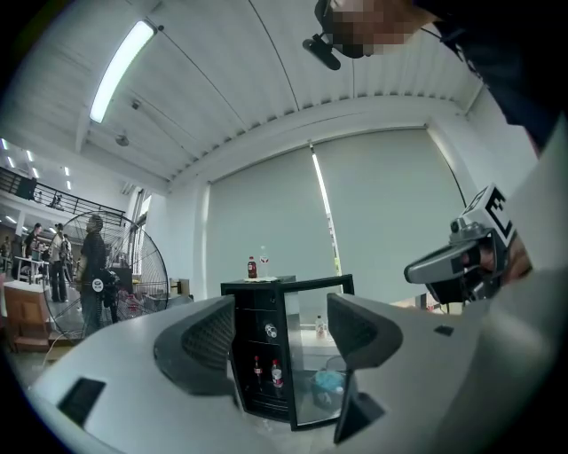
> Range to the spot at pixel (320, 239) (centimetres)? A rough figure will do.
134 cm
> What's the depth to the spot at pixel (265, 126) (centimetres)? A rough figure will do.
160 cm
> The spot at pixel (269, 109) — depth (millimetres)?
1393 mm
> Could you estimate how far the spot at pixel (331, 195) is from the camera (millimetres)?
1391 mm
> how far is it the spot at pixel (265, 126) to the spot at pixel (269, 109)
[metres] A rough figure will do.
0.24 m
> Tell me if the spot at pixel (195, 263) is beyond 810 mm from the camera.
Yes
